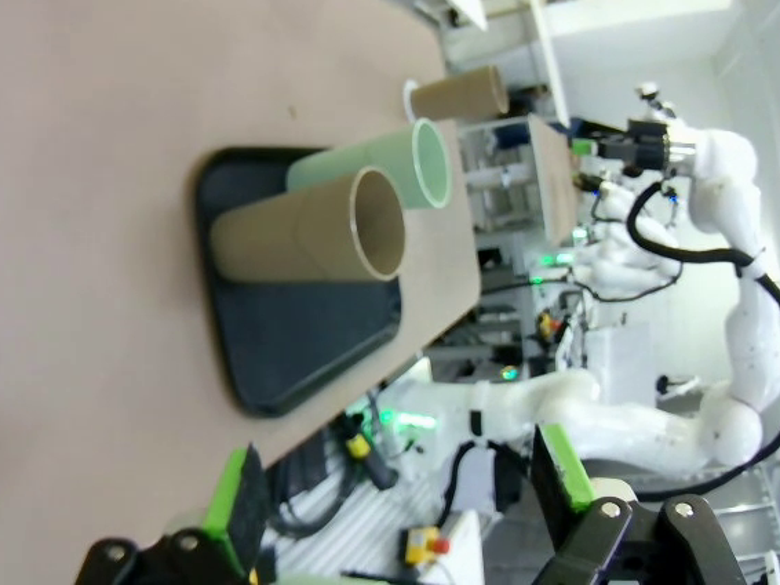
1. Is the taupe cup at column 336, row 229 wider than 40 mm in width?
yep
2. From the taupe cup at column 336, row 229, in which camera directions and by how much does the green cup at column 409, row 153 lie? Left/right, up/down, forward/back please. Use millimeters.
62 to the right, 75 up, 97 forward
